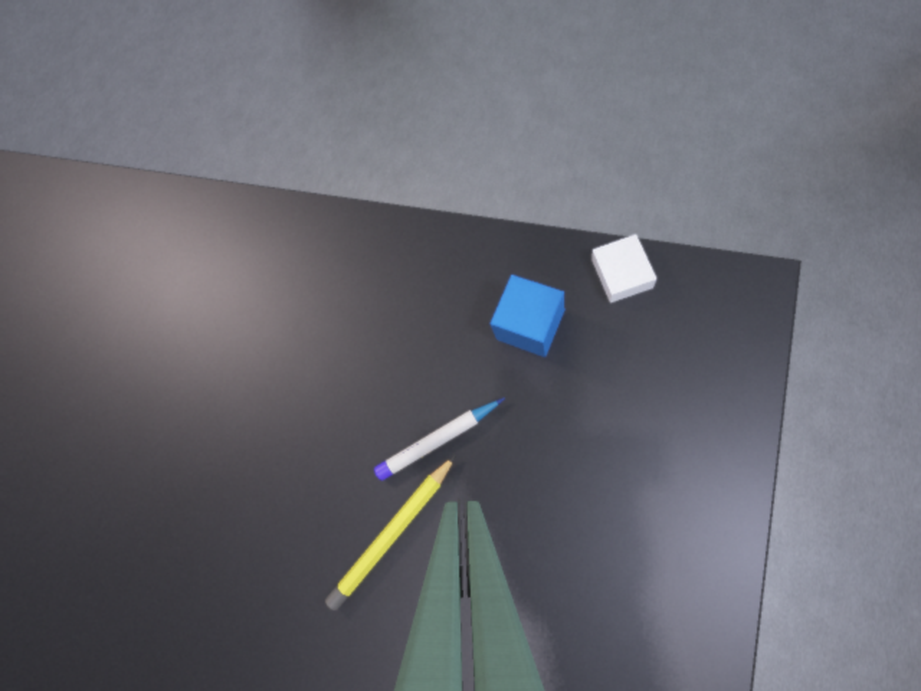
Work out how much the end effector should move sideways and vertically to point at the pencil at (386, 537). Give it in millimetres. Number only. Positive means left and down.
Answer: 46, 167
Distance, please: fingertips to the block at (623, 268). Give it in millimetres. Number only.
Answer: 275
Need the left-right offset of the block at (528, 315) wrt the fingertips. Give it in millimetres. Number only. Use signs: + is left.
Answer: -49
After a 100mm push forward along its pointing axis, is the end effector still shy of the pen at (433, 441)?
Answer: yes
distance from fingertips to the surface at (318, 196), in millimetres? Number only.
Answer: 379
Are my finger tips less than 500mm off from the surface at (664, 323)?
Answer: yes
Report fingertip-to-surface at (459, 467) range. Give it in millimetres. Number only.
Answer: 232
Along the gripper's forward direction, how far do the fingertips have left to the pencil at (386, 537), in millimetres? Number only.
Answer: 159
